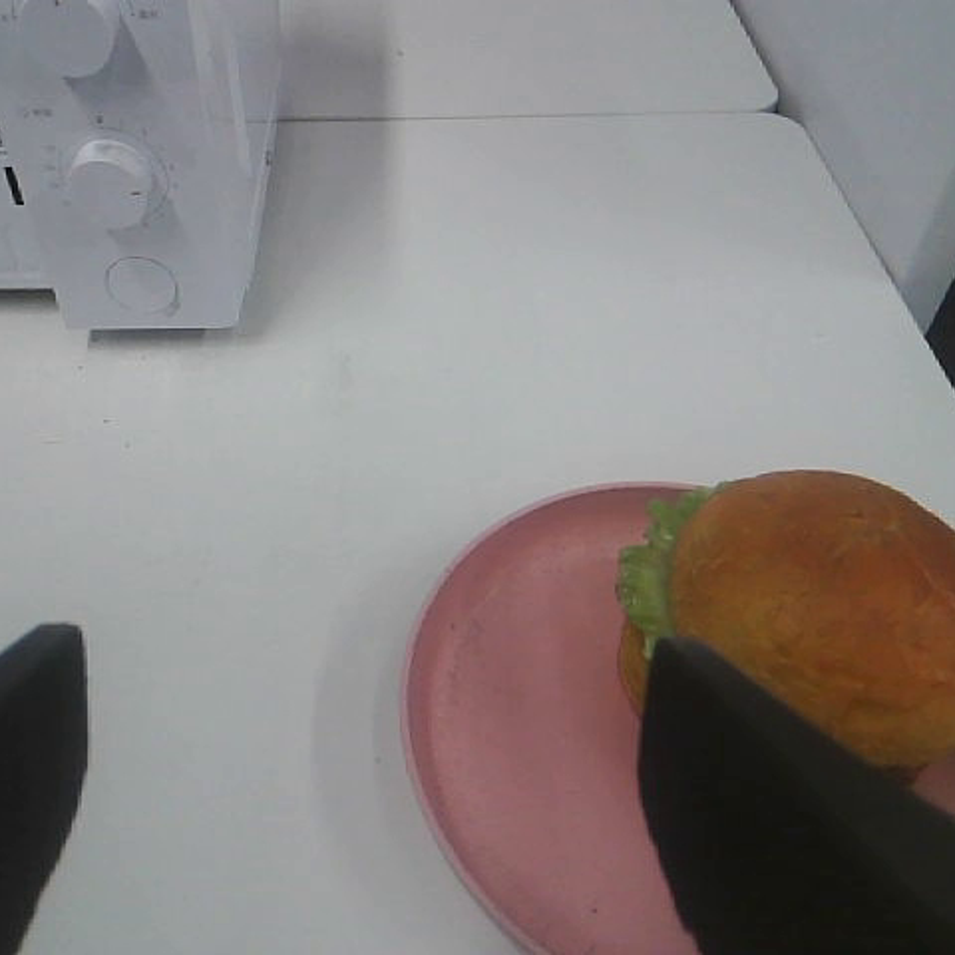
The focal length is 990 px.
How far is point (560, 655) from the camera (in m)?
0.380
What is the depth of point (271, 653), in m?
0.395
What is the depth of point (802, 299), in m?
0.532
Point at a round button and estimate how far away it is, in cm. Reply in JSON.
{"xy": [70, 34], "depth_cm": 38.6}
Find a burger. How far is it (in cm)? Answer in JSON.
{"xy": [826, 585], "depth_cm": 28.8}
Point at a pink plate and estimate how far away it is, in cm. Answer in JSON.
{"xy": [522, 727], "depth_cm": 36.1}
